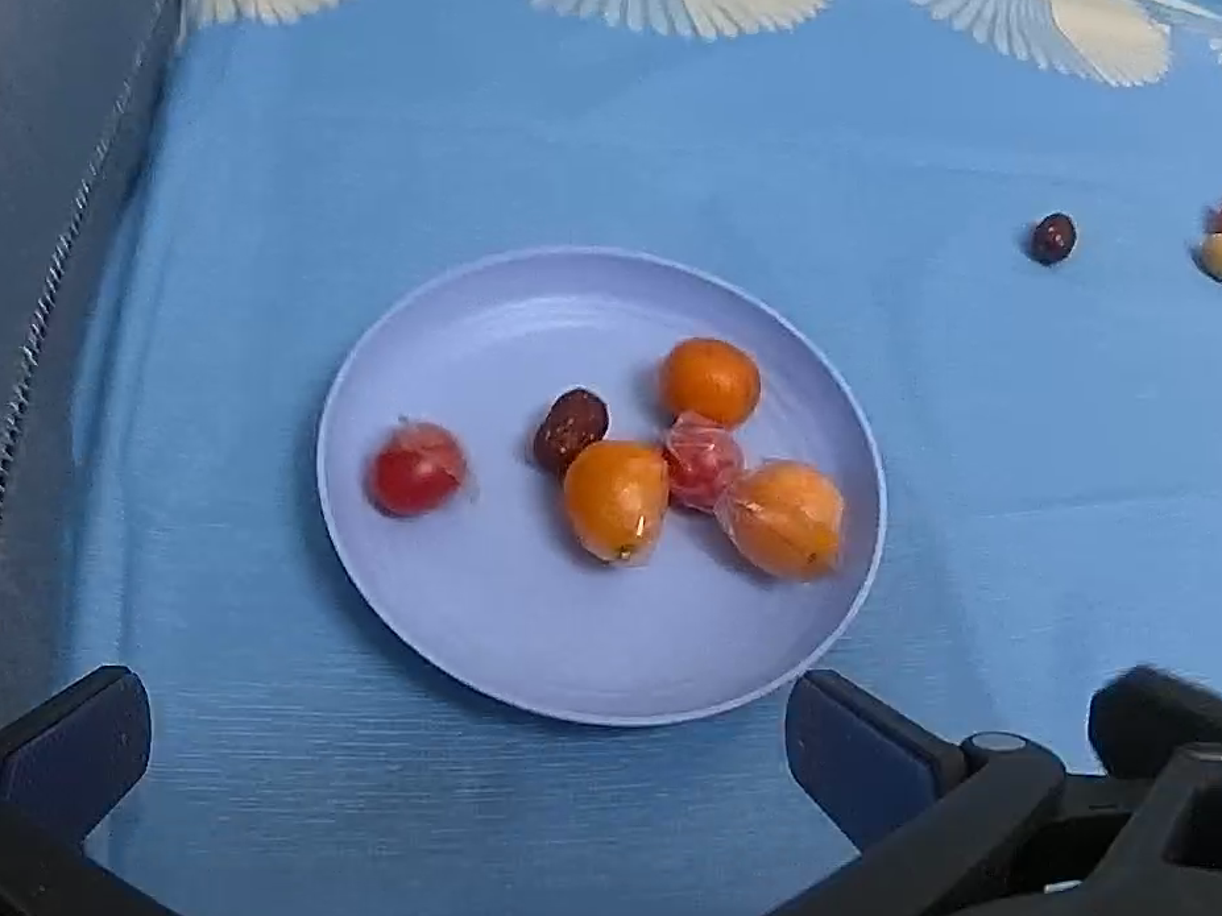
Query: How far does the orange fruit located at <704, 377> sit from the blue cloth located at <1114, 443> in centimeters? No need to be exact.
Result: 21 cm
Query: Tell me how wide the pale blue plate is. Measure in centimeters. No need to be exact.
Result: 20 cm
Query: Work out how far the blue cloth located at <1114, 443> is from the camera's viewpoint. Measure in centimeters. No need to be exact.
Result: 37 cm
